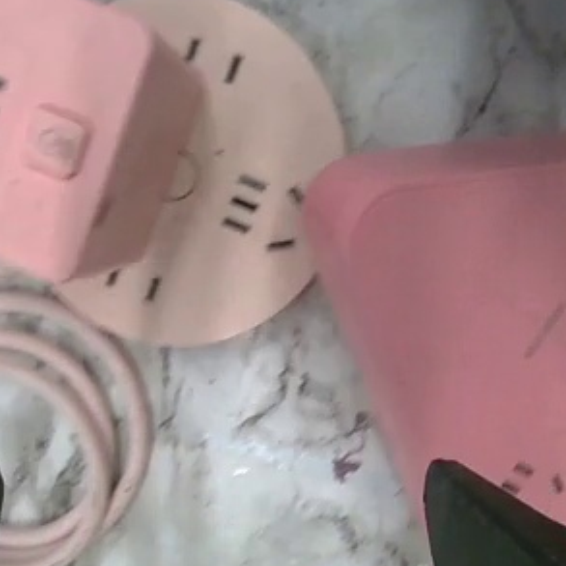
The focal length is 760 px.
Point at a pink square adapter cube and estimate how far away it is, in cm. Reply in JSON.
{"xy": [28, 114], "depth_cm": 16.3}
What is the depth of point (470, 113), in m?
0.231
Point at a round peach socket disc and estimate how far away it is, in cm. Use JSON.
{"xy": [228, 259], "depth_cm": 22.2}
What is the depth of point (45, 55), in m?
0.160
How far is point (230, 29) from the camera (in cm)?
21.0
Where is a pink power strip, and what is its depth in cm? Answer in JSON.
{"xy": [530, 288], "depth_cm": 18.5}
